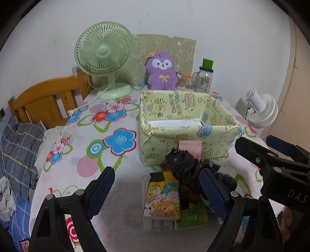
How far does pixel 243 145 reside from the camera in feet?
0.316

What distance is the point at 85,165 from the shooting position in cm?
22.2

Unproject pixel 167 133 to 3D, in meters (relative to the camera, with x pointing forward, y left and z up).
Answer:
(0.172, -0.016, 0.003)

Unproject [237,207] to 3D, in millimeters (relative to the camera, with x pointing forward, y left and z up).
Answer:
(52, -52, -46)

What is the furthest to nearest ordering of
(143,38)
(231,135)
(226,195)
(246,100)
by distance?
(246,100) → (143,38) → (231,135) → (226,195)

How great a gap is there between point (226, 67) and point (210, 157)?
0.657 meters

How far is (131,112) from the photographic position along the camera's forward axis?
384 mm

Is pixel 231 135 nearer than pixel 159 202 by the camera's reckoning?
No

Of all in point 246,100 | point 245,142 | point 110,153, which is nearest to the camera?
point 245,142

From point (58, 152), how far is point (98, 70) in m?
0.300

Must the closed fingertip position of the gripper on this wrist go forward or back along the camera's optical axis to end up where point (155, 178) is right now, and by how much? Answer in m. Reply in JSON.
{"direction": "forward", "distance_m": 0.042}

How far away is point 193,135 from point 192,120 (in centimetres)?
17.3

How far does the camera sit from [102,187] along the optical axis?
0.081m

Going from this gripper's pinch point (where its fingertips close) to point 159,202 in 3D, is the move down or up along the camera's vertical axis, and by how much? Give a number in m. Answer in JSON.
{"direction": "down", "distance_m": 0.056}

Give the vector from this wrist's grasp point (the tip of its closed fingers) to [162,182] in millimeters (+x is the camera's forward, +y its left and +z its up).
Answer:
(34, -9, -34)

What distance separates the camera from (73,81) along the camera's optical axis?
0.484m

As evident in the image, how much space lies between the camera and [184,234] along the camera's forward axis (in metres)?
0.137

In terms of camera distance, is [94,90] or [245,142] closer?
[245,142]

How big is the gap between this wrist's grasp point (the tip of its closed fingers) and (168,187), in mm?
49

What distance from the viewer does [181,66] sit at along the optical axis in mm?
564

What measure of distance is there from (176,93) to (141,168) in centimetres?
20.0

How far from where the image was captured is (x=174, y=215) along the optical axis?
12.7cm

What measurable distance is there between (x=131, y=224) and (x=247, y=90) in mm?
1030

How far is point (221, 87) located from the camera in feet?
2.165

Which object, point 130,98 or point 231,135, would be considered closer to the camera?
point 231,135

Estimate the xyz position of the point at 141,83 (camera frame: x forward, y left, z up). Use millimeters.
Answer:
(605, 81, 287)
